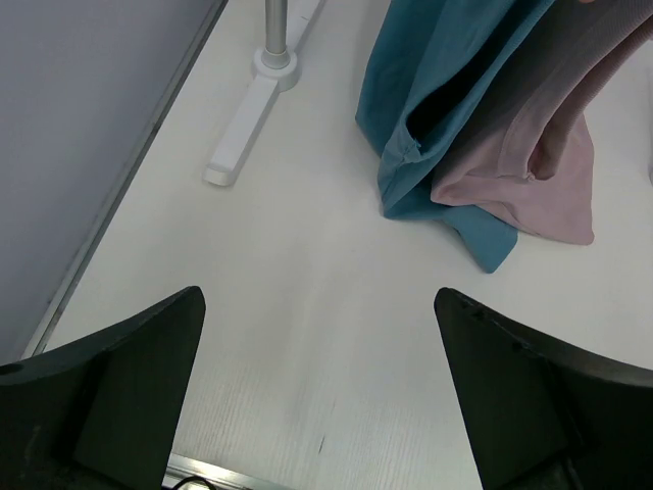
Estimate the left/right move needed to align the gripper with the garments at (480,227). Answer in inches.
Right by 6.7 in.
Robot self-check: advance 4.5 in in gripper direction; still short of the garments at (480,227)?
Yes.
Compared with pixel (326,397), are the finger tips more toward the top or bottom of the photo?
Top.
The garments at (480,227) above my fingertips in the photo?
Yes.
